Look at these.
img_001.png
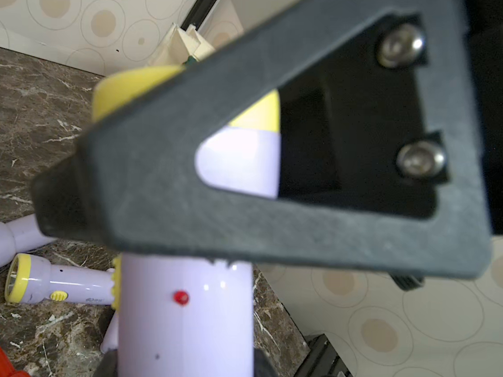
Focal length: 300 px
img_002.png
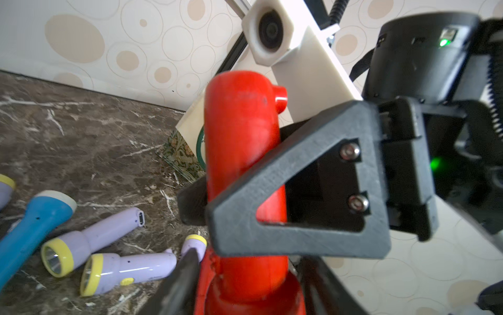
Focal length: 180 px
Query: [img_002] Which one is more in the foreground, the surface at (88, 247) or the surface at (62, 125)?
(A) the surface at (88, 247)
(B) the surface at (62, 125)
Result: A
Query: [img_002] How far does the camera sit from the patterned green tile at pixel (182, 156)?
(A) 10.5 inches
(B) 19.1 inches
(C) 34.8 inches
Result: B
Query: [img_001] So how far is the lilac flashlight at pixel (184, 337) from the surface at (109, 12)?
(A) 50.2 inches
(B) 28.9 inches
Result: B
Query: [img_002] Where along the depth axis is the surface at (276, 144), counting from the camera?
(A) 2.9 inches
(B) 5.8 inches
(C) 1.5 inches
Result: A
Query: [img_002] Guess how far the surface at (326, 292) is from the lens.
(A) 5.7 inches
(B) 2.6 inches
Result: B
